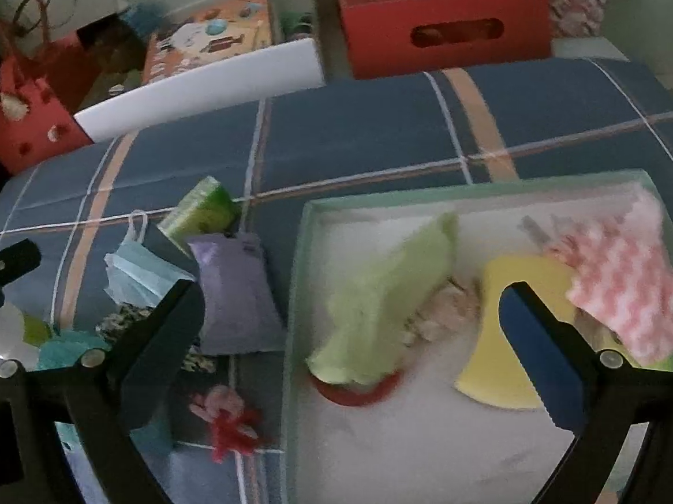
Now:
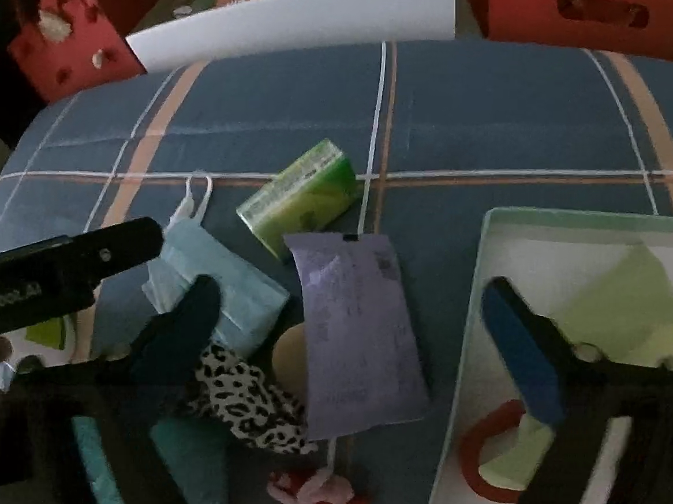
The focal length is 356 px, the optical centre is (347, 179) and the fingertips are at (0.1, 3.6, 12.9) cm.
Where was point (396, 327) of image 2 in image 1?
[256, 284]
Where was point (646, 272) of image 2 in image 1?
[450, 231]
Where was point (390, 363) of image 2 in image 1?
[252, 305]
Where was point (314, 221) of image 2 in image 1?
[210, 229]
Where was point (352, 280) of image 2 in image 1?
[223, 257]
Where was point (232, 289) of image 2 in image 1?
[159, 278]
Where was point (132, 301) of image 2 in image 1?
[100, 301]
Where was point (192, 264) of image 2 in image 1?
[136, 267]
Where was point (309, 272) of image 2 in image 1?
[202, 257]
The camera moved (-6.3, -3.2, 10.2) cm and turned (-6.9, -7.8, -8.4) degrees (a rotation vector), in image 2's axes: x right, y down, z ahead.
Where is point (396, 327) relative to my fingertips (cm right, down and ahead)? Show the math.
Match in image 1: (256, 284)
Lens distortion: small
Without the rotation = (256, 284) rotated by (6.9, 7.8, 8.4) degrees = (297, 227)
Disparity in y = 227 - 327 = -100 px
Pixels from centre = 227 - 179 = 48 px
Depth = (focal length * move down - pixels from centre * move ahead) / disparity = (356 * (-3.2) - 48 * 10.2) / (-100) = (-1139.2 - 489.6) / (-100) = -1628.8 / (-100) = 16.3 cm
Right of the camera ≈ 2.4 cm
Down from the camera ≈ 7.2 cm
From the fingertips = (right, down, depth) - fingertips = (2.4, 7.2, 16.3) - (0.1, 3.6, 12.9) = (2.3, 3.6, 3.4) cm
Between the fingers? no
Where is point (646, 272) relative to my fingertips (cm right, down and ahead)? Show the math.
Match in image 1: (450, 231)
Lens distortion: too large to triangulate
Depth ≈ 15.0 cm
Right of the camera ≈ 17.8 cm
Down from the camera ≈ 5.5 cm
From the fingertips = (right, down, depth) - fingertips = (17.8, 5.5, 15.0) - (0.1, 3.6, 12.9) = (17.7, 1.9, 2.1) cm
Between the fingers? no
